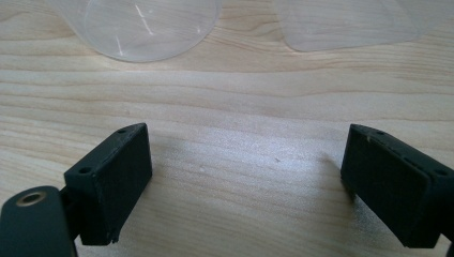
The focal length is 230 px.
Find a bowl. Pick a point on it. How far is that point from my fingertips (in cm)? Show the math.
Where the fingertips would meet: at (245, 142), depth ≈ 11.2 cm
Bowl: at (145, 27), depth ≈ 14.1 cm
Forward = object depth - fingertip depth = 14.1 - 11.2 = 2.9 cm
Right of the fingertips ≈ -5.9 cm
Down from the fingertips ≈ -6.8 cm
Straight-line distance = sqrt(forward^2 + right^2 + down^2) = sqrt(2.9^2 + (-5.9)^2 + (-6.8)^2) = 9.5 cm
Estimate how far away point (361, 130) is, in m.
0.08
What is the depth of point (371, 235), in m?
0.09
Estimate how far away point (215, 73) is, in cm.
12.5
